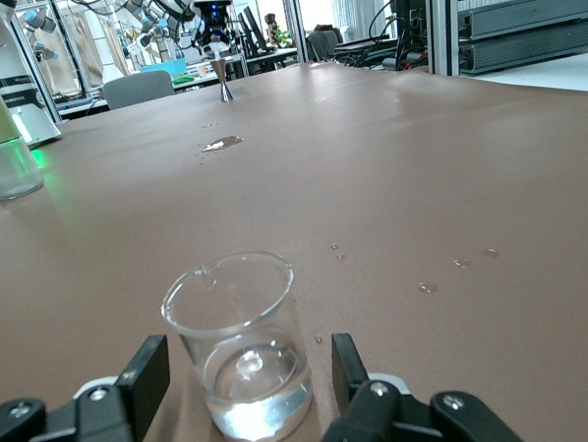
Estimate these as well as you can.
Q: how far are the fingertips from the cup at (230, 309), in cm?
2.0 centimeters

